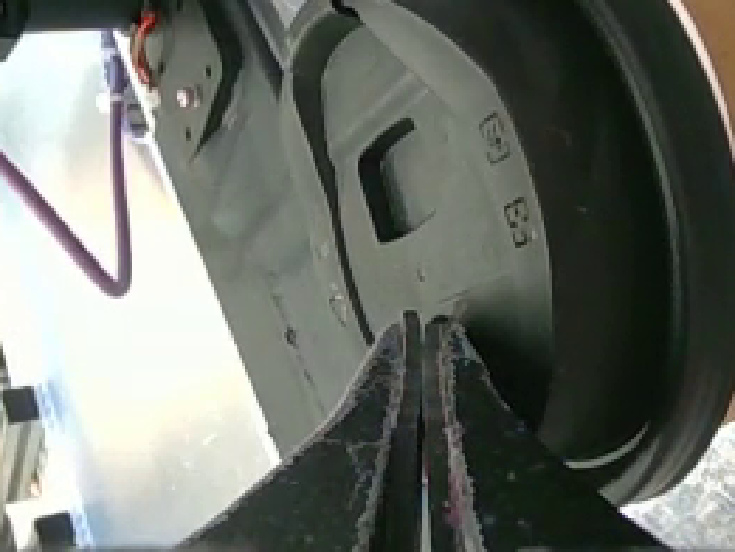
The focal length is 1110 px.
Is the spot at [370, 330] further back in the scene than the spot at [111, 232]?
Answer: no
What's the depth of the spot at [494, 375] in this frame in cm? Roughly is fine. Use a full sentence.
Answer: In this image, the depth of the spot at [494, 375] is roughly 14 cm.
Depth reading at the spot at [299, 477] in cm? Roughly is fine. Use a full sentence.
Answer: The depth of the spot at [299, 477] is 10 cm.
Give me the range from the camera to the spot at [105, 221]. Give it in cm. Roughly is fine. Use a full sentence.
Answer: The distance between the lens and the spot at [105, 221] is 66 cm.
